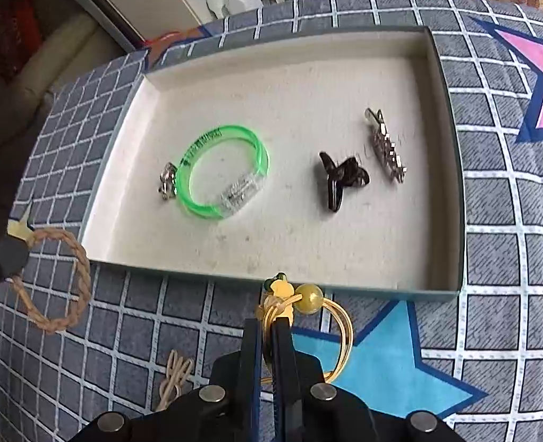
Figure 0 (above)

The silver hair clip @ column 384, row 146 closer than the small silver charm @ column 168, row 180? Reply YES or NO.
YES
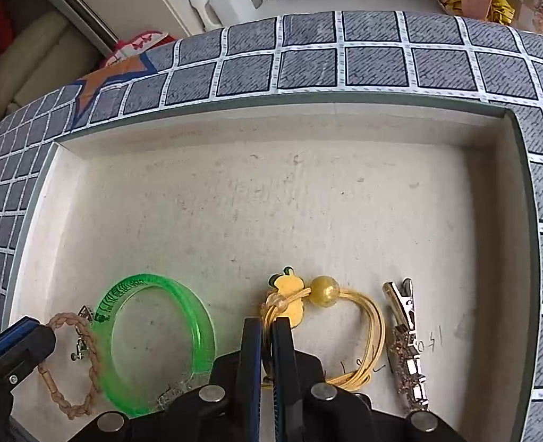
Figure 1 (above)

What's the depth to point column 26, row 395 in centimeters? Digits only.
16.7
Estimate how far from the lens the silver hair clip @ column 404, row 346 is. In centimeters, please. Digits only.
11.4
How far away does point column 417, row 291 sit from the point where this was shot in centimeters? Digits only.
12.8
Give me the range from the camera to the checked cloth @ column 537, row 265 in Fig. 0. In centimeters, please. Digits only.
15.6
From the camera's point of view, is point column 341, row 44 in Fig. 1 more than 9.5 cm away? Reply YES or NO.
YES
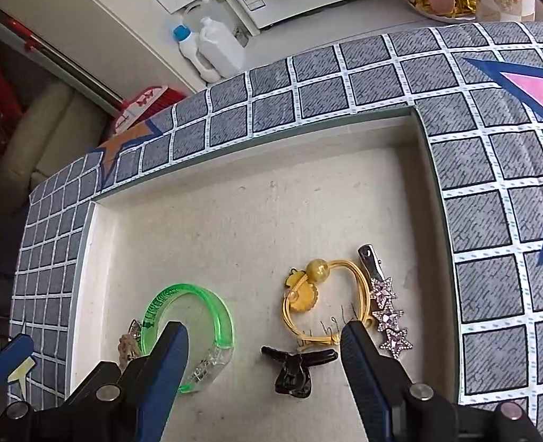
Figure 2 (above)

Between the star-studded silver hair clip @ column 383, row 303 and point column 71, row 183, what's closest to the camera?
star-studded silver hair clip @ column 383, row 303
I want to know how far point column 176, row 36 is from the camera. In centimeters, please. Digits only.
108.5
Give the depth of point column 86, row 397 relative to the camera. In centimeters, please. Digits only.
6.5
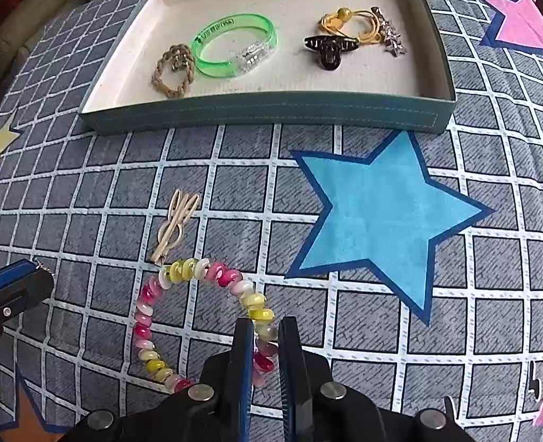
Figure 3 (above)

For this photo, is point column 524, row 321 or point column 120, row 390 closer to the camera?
point column 524, row 321
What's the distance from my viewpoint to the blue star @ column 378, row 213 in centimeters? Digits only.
19.4
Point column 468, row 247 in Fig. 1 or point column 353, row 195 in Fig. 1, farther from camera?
point column 353, row 195 in Fig. 1
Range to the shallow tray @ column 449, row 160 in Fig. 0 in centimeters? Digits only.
18.3
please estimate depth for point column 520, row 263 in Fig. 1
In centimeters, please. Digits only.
10.0
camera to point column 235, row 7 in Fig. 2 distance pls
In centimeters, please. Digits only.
111.0
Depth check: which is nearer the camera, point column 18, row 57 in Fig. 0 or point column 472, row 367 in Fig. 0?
point column 472, row 367 in Fig. 0
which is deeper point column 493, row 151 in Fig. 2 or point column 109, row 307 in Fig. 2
point column 109, row 307 in Fig. 2
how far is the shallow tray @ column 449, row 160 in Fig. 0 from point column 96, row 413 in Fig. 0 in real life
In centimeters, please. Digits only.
34.4
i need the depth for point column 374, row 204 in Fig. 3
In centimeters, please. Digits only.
19.6
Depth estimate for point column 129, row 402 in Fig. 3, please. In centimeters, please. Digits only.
17.8
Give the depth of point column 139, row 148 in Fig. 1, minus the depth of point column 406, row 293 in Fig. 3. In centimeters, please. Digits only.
3.1
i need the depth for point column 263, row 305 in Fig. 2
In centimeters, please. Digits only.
20.0
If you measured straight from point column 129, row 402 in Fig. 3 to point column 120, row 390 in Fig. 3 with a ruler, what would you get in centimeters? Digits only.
1.0
